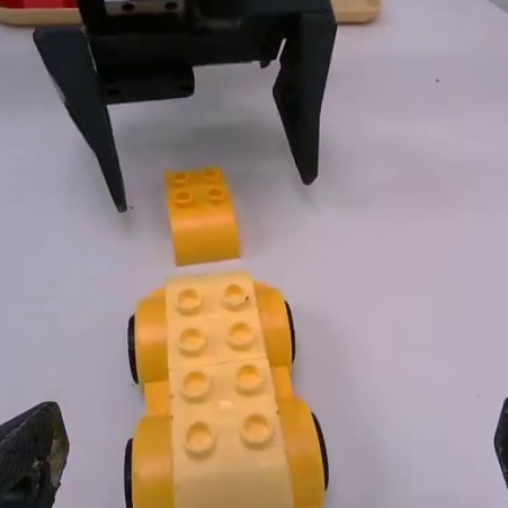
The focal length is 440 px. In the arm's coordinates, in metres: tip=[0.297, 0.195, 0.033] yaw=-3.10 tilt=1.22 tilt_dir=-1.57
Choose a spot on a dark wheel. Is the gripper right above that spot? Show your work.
Dark wheel: at (321, 443)
Going straight down, the gripper lands at: (270, 477)
Offset right in the image ≈ 0.018 m
Offset up in the image ≈ 0.016 m
Image right, in the arm's axes = (cos(yaw), sin(yaw)) = (cos(-3.10), sin(-3.10)) = (-0.999, -0.042)
Image up, in the arm's axes = (-sin(yaw), cos(yaw)) = (0.042, -0.999)
Move = offset right × image right + offset up × image up = 0.018 × (-0.999, -0.042) + 0.016 × (0.042, -0.999) = (-0.017, -0.017) m
Goal = tip + move = (0.297, 0.195) + (-0.017, -0.017) = (0.280, 0.178) m
Length of the move = √((-0.017)² + (-0.017)²) = 0.024 m
Lined up (within 0.02 m)? 0.024 ≥ 0.02, so no
